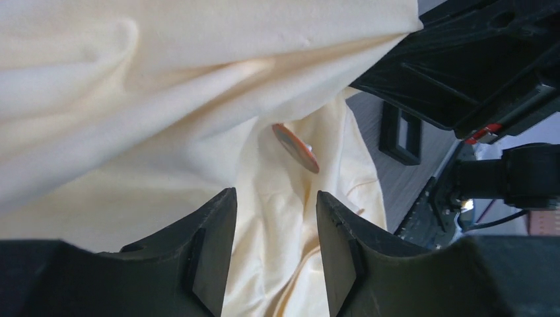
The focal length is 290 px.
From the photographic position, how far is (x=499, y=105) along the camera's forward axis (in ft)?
0.48

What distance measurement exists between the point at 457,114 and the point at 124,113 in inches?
7.18

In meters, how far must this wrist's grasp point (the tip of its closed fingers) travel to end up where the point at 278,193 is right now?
0.07

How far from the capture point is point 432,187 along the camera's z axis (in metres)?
0.43

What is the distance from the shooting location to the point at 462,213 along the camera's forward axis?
467 millimetres

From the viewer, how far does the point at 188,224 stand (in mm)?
94

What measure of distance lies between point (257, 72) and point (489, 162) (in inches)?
17.47

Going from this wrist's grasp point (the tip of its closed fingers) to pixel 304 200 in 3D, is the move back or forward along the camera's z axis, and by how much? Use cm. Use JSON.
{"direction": "forward", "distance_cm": 7.7}

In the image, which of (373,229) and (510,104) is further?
(510,104)

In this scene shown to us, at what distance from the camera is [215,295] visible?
0.10 m

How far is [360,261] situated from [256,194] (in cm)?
15.4

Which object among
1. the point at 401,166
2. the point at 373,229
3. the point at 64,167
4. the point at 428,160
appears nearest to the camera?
the point at 373,229

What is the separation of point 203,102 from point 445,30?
0.414ft

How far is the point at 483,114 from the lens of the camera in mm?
155

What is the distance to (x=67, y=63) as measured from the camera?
128 mm

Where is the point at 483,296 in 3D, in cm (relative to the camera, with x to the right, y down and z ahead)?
(2.3, 1.6, 3.2)

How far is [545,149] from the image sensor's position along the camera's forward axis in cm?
36.9

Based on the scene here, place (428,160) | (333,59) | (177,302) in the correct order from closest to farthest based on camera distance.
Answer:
(177,302)
(333,59)
(428,160)

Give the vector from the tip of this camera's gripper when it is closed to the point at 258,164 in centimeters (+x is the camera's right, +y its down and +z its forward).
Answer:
(-1.3, -1.5, 6.2)

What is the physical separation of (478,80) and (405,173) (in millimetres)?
249

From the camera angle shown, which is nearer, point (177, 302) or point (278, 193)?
point (177, 302)

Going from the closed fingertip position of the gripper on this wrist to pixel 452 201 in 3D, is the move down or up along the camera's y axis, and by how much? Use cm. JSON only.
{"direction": "down", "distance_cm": 4.7}

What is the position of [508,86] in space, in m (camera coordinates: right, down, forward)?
(0.116, -0.037, 0.143)

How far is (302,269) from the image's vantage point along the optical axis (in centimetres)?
23.7

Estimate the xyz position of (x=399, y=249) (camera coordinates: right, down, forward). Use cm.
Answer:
(2.9, 2.2, 6.9)

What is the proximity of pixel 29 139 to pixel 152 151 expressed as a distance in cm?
5.0

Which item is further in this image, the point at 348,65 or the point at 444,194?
the point at 444,194
